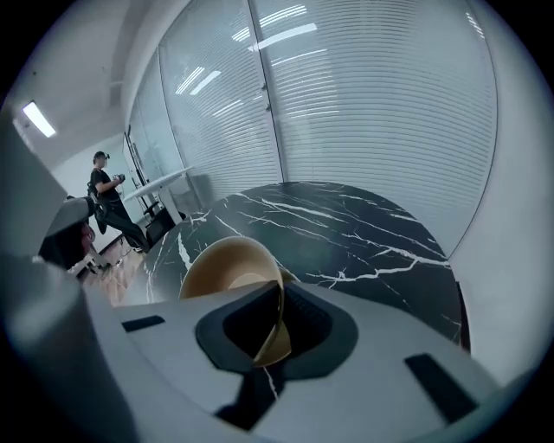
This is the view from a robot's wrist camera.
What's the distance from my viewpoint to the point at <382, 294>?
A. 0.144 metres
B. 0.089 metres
A
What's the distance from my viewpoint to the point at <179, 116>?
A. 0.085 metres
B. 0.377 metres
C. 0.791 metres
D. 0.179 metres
C
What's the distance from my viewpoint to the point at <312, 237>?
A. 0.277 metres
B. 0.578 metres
A
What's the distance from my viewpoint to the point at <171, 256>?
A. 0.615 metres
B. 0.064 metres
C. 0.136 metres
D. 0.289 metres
D
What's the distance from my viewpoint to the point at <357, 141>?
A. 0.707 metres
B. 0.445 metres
B
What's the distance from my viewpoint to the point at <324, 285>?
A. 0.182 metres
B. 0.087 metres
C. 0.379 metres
A
